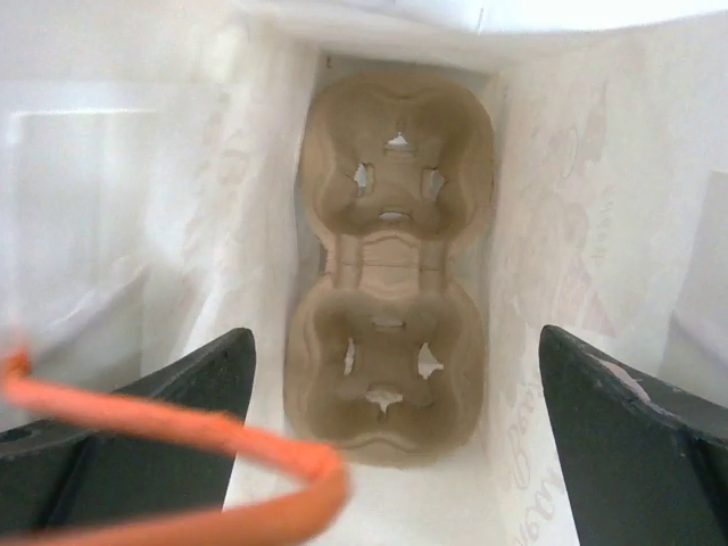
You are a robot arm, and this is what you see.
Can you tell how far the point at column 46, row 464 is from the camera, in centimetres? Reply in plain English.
Looking through the camera, the point at column 46, row 464 is about 6.4 cm away.
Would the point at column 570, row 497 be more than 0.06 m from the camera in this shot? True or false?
True
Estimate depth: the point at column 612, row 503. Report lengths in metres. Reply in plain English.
The point at column 612, row 503 appears at a camera distance of 0.094 m.
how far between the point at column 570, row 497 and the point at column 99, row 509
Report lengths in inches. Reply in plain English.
The Euclidean distance from the point at column 570, row 497 to the point at column 99, row 509 measures 4.0 in.
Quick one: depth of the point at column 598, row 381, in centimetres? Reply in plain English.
The point at column 598, row 381 sits 9.9 cm from the camera.
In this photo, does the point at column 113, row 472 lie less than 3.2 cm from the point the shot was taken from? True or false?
False
